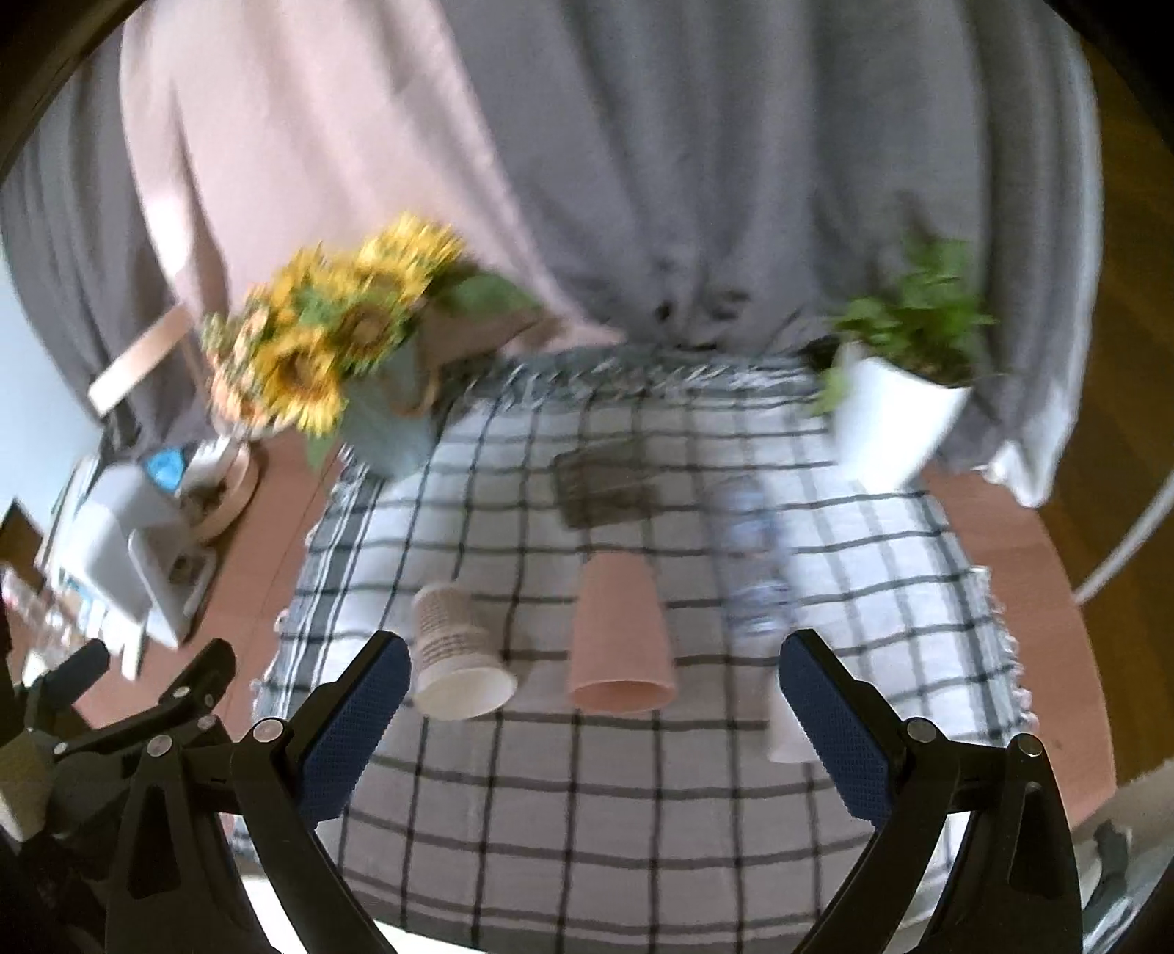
Turned a quarter turn clockwise, would the white cup near column 462, row 680 sit above the white potted plant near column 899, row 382 in the picture? Yes
If this image were shown on a transparent display and viewed from its back, is the pink cup near column 621, row 650 to the right or left of the white potted plant? Right
